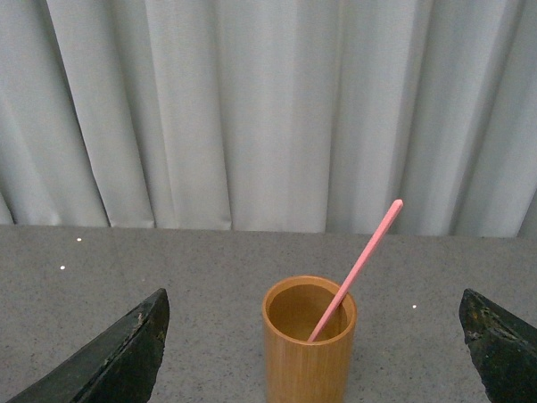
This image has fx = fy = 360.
The holder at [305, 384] lies roughly 233 millimetres from the fingertips.
Aligning the TCP with the chopstick requires a shift to the right.
The forward offset of the chopstick from the gripper's fingertips along the tool axis is 170 millimetres.
